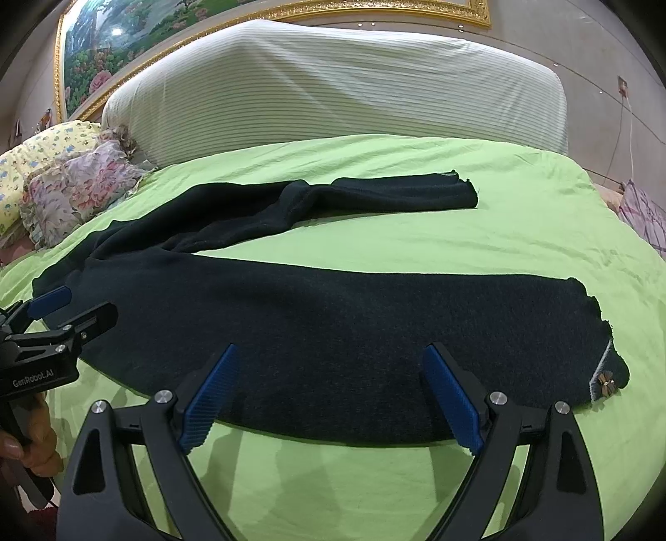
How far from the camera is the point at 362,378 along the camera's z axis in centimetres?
13.3

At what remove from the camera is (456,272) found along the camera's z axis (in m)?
0.20

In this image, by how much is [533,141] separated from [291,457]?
29.82 inches

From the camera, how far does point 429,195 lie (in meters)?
0.28

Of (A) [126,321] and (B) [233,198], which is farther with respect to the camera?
(B) [233,198]

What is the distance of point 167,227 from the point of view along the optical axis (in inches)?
10.90

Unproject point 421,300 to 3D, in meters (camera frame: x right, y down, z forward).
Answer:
(0.061, 0.017, 0.167)

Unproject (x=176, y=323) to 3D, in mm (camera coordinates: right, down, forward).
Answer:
(-117, 38, 172)

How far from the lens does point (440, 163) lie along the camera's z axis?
1.270 feet

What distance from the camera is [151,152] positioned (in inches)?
22.79

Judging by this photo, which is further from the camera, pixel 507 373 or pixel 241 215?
pixel 241 215

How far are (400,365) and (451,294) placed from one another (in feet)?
0.21

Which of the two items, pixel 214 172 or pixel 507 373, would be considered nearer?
pixel 507 373

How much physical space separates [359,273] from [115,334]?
0.712ft

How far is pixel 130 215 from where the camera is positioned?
0.45 meters

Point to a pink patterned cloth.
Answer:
(645,216)

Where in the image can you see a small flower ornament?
[603,380]

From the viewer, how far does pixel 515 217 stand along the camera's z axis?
0.818ft

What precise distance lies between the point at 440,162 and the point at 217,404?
45.8 cm
